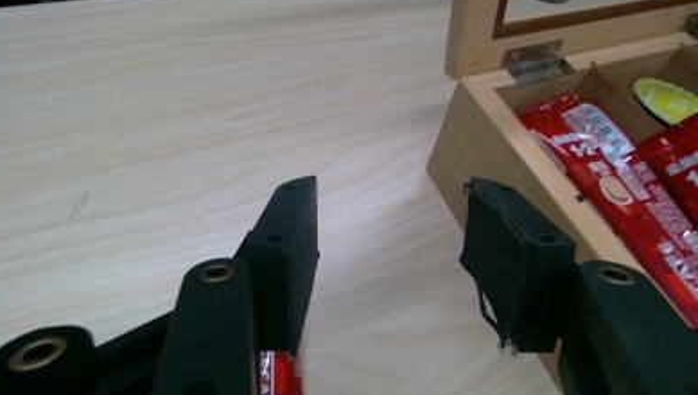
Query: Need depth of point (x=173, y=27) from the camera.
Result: It's roughly 12.5in from the lens.
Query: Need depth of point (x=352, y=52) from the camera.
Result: It's roughly 12.4in from the lens.
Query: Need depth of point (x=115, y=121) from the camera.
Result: It's roughly 10.1in from the lens.
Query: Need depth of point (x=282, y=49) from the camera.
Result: It's roughly 12.3in from the lens.
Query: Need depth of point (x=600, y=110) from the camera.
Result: It's roughly 7.6in from the lens.
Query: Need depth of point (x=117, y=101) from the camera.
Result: It's roughly 10.5in from the lens.
